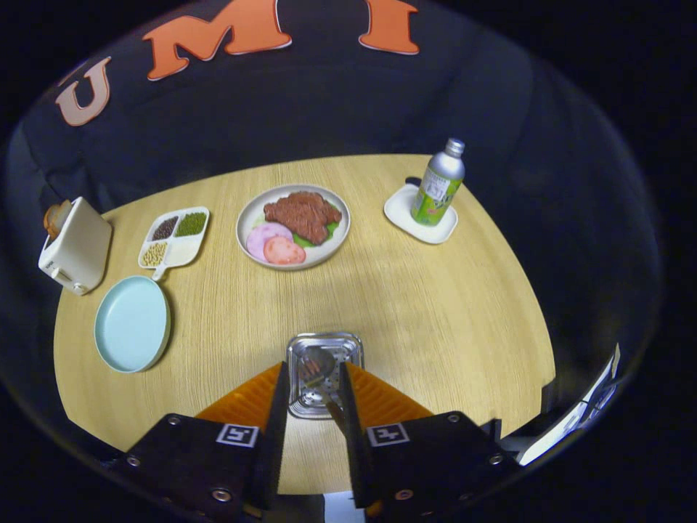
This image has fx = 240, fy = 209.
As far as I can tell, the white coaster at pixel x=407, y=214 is 18.5 in from the camera.
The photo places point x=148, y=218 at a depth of 17.7 in.
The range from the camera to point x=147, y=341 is 10.7 in.
